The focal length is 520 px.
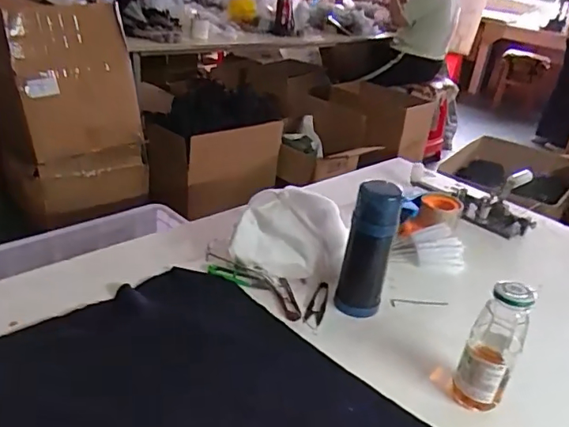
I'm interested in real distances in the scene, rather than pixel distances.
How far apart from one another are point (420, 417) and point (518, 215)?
2.108 ft

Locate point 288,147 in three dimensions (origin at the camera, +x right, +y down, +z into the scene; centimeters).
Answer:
(2.0, -31.1, 249.0)

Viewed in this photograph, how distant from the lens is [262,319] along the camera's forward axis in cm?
70.7

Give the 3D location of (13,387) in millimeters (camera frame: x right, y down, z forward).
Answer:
(-310, 200, 592)

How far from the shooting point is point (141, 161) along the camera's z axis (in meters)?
2.071

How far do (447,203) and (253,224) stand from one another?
0.458 metres

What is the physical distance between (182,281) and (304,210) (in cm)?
22.5

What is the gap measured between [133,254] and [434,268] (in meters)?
0.511

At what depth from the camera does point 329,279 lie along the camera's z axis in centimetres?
81.7

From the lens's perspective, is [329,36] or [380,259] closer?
[380,259]

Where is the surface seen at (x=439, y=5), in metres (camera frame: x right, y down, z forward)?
(0.728, -0.974, 2.486)

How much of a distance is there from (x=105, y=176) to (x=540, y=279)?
161.3 centimetres

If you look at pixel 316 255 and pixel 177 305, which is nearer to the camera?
pixel 177 305

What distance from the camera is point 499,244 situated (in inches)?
39.86

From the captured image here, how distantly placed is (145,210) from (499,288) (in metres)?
1.029

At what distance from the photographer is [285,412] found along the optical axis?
0.580m

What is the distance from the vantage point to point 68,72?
1788 mm

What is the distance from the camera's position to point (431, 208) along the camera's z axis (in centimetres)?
100.4

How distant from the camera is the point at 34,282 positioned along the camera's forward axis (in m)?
0.741

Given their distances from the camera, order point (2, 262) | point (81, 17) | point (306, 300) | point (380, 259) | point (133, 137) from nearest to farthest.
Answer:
point (380, 259)
point (306, 300)
point (2, 262)
point (81, 17)
point (133, 137)

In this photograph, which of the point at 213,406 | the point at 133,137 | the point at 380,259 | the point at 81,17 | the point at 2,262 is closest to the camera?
the point at 213,406

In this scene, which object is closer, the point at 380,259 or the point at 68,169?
the point at 380,259

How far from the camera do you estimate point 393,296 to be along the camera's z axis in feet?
2.685
